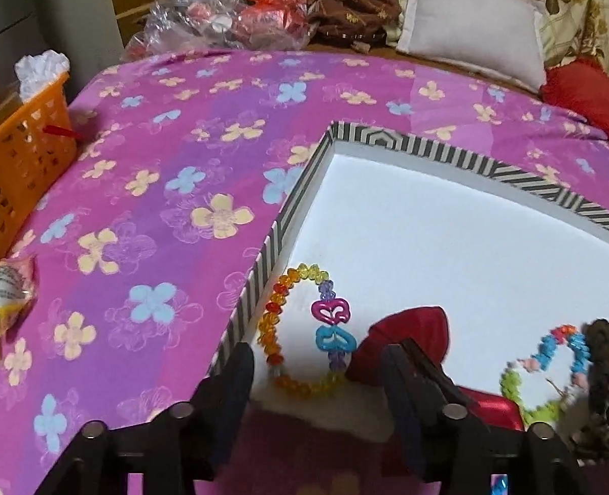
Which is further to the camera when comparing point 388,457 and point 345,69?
point 345,69

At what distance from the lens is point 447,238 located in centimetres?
21.7

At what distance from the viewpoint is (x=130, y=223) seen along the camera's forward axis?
235mm

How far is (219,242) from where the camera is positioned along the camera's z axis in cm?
22.5

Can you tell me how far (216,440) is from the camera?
6.7 cm

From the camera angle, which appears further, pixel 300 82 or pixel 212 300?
pixel 300 82

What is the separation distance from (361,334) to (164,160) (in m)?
0.265

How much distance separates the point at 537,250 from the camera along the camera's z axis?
209 millimetres

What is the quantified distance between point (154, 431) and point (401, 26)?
861 mm

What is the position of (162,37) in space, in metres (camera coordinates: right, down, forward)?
(-0.309, -0.463, 0.516)

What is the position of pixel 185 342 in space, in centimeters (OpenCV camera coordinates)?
(-7.5, 5.7, 17.8)

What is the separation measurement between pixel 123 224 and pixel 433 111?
370 millimetres

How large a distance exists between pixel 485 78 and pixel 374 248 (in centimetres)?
66.5

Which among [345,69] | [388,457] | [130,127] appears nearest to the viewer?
[388,457]

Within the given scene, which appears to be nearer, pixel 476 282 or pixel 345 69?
pixel 476 282

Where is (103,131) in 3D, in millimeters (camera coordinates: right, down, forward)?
(-290, -175, 362)

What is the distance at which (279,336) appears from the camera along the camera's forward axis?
0.575 feet

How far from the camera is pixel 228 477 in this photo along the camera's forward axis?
12.8 cm

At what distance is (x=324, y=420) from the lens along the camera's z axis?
14.7 centimetres

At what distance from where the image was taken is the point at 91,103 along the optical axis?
0.402 meters

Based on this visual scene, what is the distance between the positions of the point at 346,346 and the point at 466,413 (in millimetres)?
104

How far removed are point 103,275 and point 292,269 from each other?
0.498ft

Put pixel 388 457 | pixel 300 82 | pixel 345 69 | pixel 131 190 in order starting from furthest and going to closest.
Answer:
pixel 345 69 → pixel 300 82 → pixel 131 190 → pixel 388 457
